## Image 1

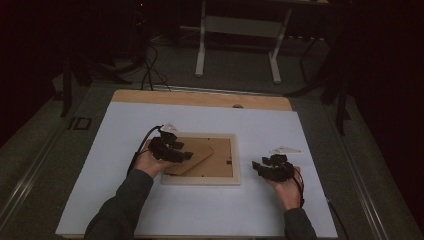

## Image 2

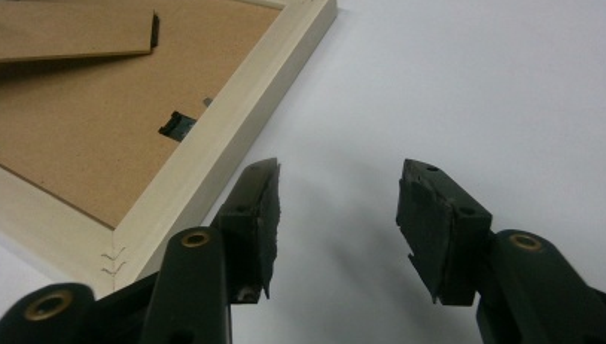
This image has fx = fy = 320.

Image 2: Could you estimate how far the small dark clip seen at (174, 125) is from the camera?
163 millimeters
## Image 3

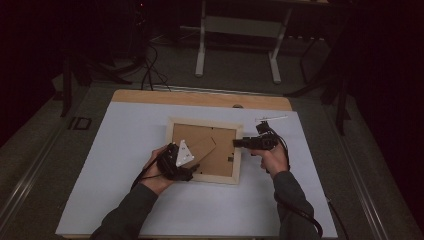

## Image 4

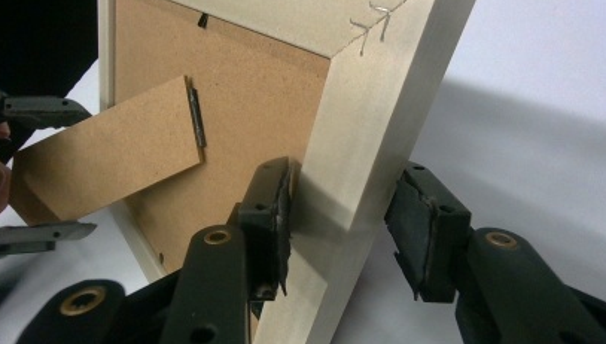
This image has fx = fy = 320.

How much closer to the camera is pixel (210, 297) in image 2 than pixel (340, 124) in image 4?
33 millimeters
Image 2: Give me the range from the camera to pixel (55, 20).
190 millimeters
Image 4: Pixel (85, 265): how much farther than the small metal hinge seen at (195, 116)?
113 millimeters
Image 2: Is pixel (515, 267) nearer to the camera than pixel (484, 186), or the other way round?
pixel (515, 267)
